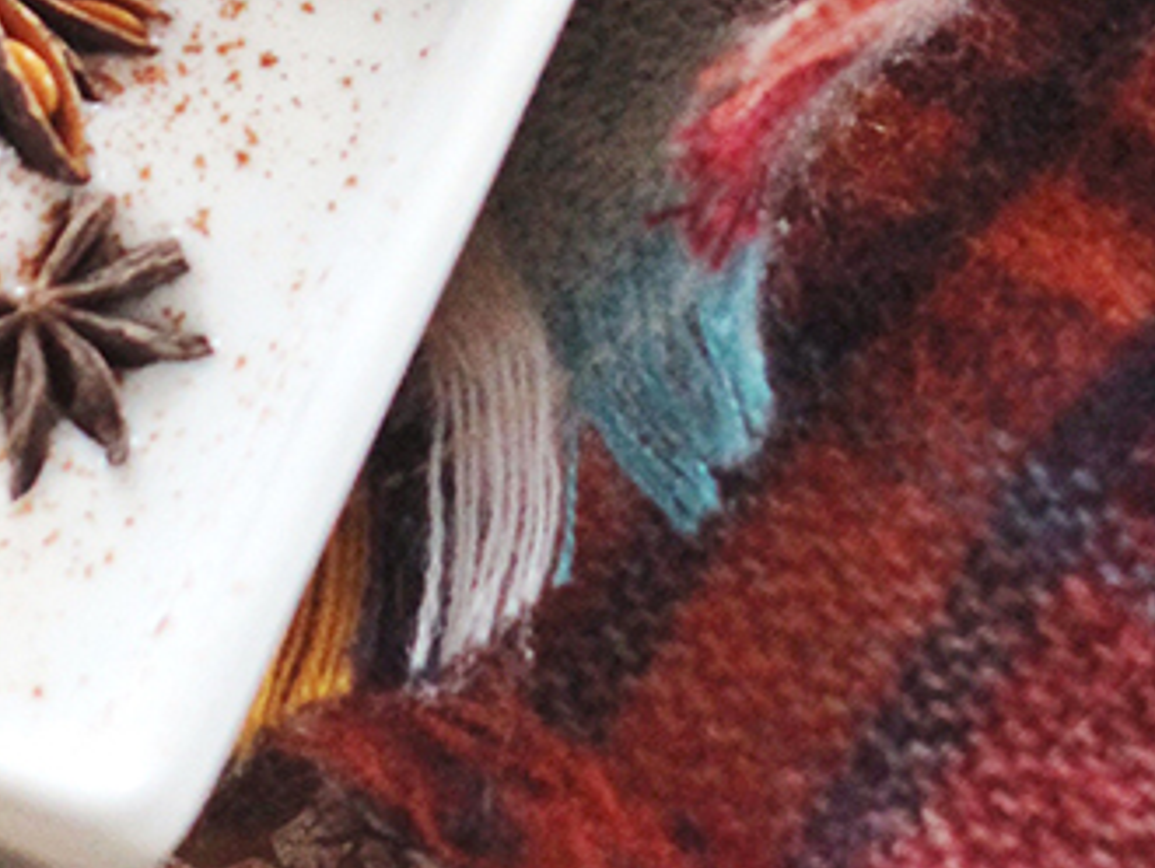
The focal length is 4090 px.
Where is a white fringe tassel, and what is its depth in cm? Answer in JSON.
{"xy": [488, 460], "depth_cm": 30.8}
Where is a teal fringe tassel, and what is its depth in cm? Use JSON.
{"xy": [673, 369], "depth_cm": 30.2}
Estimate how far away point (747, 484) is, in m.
0.304
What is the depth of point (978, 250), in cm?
30.4
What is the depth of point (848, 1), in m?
0.294
